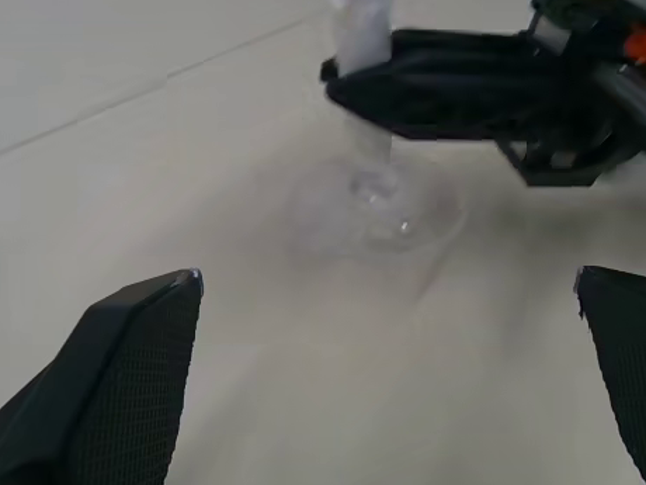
deeper object, pixel x=277, y=363 vs pixel x=289, y=33	Pixel x=289, y=33.
distant one of pixel x=176, y=76, pixel x=561, y=9	Pixel x=176, y=76.
measured distance pixel x=176, y=76 to pixel x=628, y=422	341 mm.
